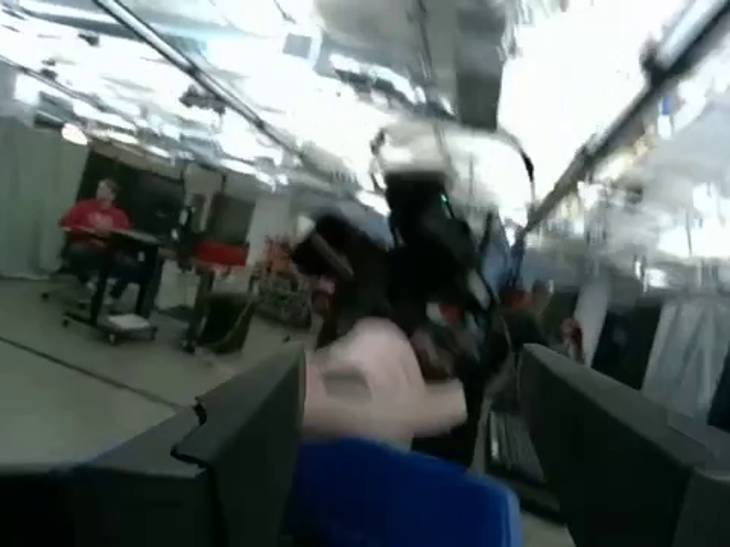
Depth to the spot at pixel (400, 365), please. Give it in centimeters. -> Estimated at 39.1 centimetres.
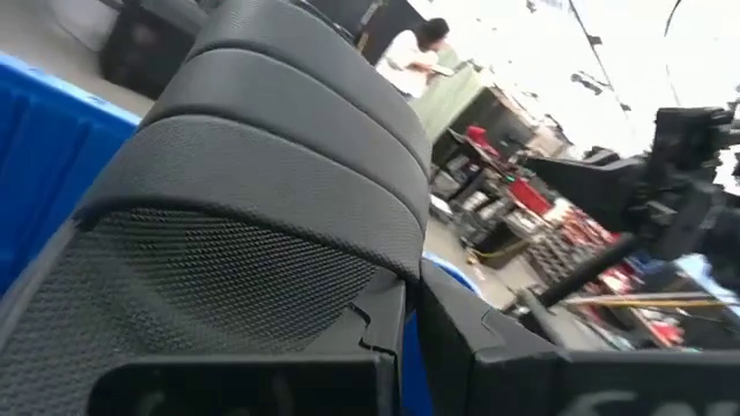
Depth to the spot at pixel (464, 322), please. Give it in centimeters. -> Estimated at 6.8 centimetres.
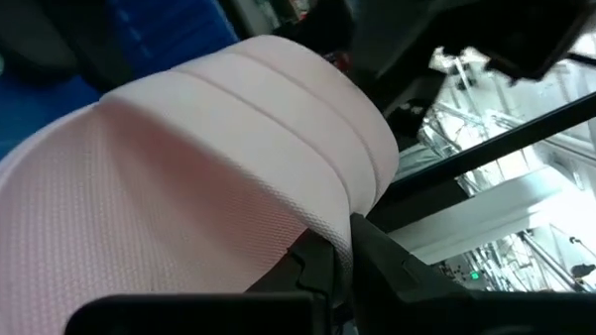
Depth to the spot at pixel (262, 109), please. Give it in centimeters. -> Estimated at 10.4 centimetres.
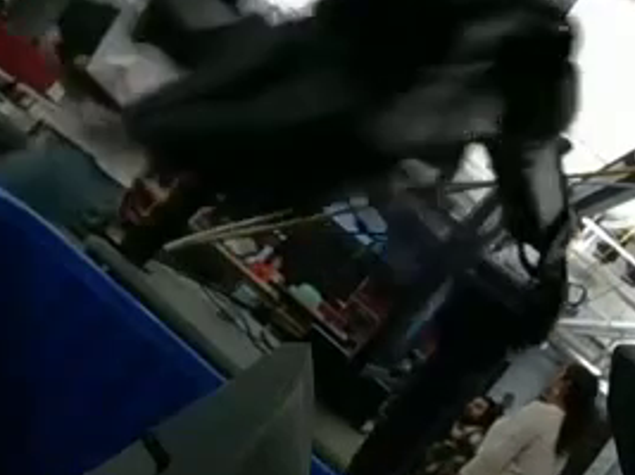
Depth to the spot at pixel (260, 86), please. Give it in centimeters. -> Estimated at 27.9 centimetres.
